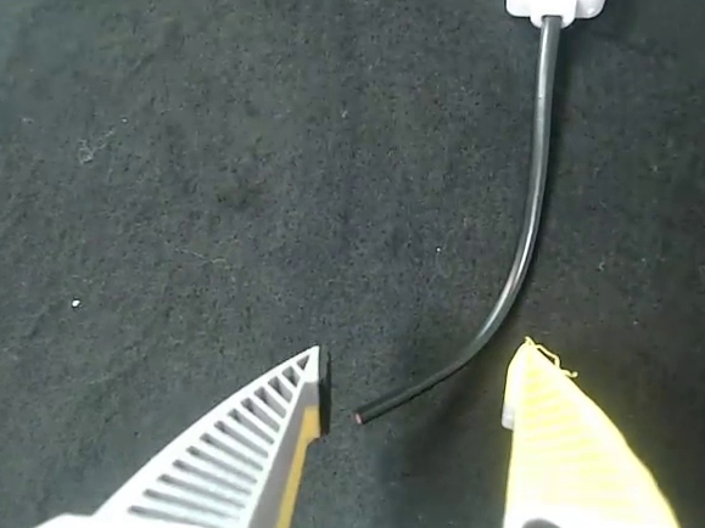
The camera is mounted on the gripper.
Please tell me the depth of the black lead at (540, 163) as seen from the camera. Report lengths in cm. Answer: 15.3
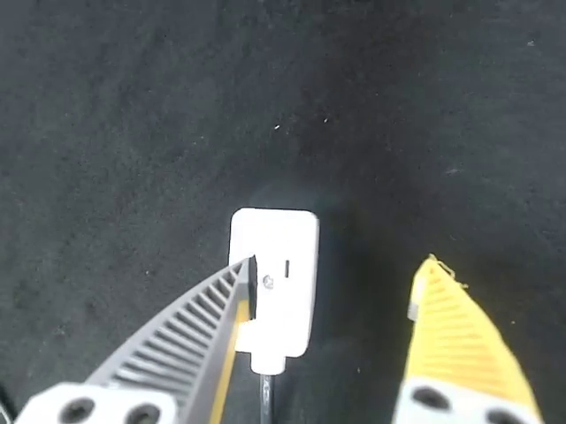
Please tell me the depth of the spot at pixel (255, 217) as seen from the camera. Report lengths in cm. Answer: 12.7
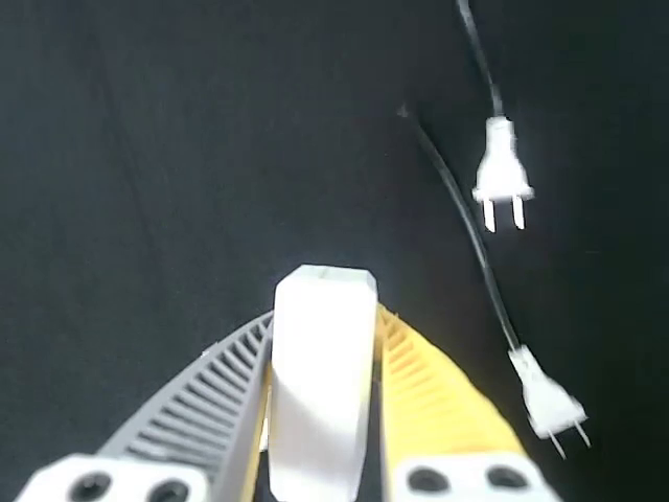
Please tell me the depth of the white outlet socket at (323, 386) as seen from the camera. Report lengths in cm. Answer: 10.6
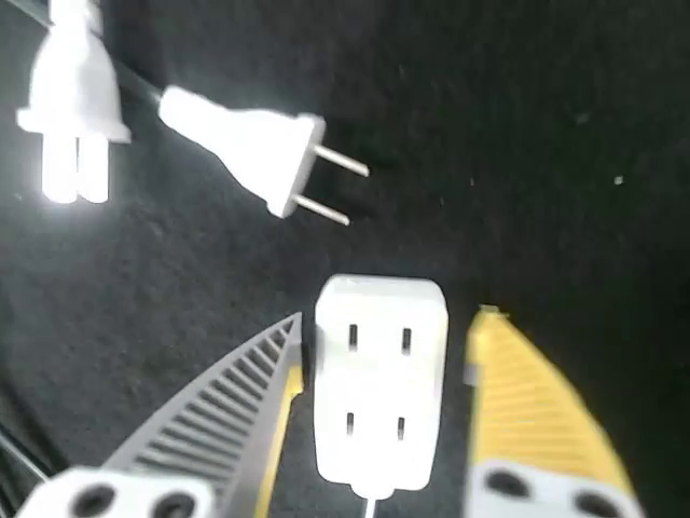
Please tell me the depth of the spot at pixel (425, 406) as seen from the camera. Report lengths in cm. Answer: 11.4
